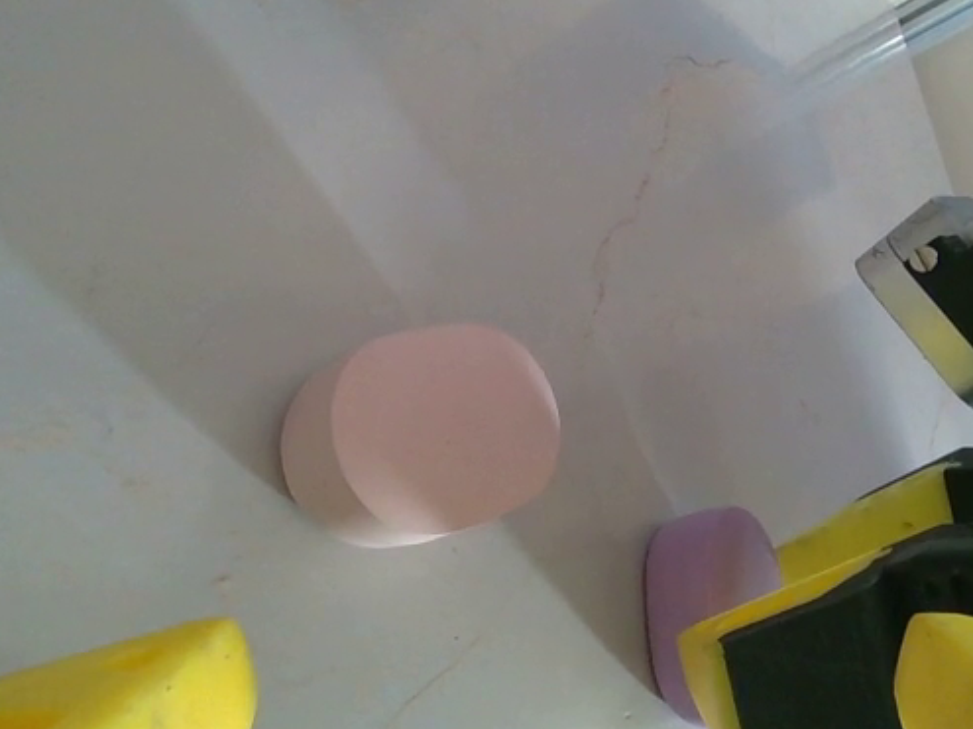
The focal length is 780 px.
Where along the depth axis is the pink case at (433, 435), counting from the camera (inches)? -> about 5.7 inches
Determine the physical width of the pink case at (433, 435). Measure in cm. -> about 3.9 centimeters
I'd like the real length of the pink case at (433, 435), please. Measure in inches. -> about 2.3 inches
